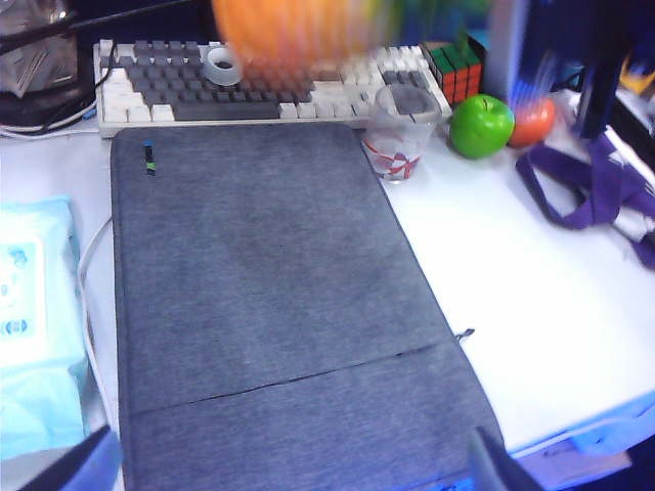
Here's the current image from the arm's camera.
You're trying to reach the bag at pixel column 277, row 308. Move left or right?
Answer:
That's left.
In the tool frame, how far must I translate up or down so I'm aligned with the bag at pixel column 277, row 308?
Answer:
It's 16.3 cm down in the gripper's frame.
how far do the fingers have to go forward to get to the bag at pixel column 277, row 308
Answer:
About 26.2 cm, forward only.
